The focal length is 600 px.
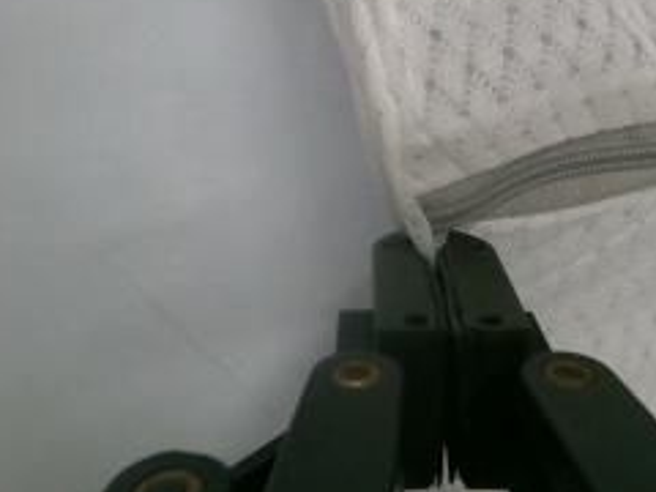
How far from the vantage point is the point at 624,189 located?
0.143 metres

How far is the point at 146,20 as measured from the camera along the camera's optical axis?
124 millimetres

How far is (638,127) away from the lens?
0.480 ft

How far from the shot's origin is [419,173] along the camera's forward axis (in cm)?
11.0

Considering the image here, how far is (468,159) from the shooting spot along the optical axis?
0.117 meters

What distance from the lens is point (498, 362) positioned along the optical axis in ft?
0.242

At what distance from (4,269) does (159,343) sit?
0.030m

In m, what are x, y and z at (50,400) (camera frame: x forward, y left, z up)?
(0.110, 0.050, -0.028)

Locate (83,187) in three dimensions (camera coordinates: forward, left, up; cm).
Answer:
(11.6, 4.6, 1.1)

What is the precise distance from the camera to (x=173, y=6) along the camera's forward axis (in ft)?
0.411

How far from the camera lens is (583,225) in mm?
136

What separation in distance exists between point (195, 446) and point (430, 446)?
0.057 m

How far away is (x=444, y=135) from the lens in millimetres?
111

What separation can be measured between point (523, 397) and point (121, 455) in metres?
0.078

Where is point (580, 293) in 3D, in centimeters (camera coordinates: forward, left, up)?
(13.8, -6.1, -1.1)

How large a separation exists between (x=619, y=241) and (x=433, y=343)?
0.089 m

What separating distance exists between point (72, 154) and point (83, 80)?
0.015m

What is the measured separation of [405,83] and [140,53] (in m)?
0.054
